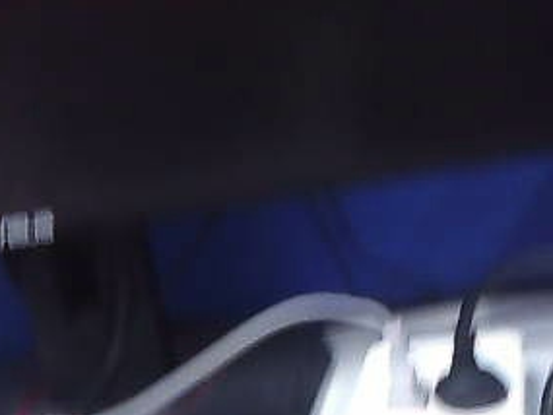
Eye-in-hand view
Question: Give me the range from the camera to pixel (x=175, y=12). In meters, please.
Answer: 0.434 m

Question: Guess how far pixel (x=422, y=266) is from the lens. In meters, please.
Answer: 0.634 m

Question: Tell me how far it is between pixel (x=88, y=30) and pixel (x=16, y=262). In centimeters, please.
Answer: 15.9 cm

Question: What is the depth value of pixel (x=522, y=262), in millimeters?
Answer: 626 mm

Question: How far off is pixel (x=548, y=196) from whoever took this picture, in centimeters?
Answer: 61.0 cm

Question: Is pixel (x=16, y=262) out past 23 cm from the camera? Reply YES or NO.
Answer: YES

